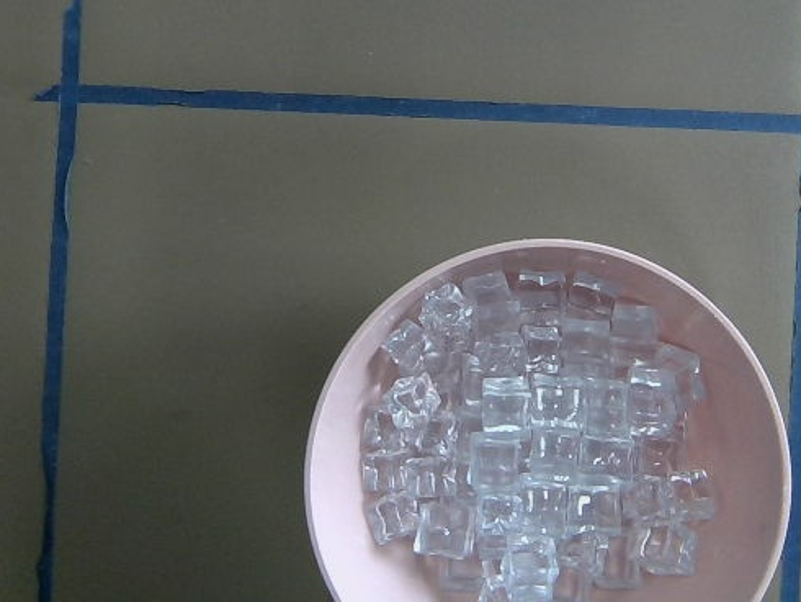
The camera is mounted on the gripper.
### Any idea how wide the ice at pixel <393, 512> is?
0.023 m.

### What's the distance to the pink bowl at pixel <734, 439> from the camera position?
0.343 m.

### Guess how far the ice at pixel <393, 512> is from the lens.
0.359 m.

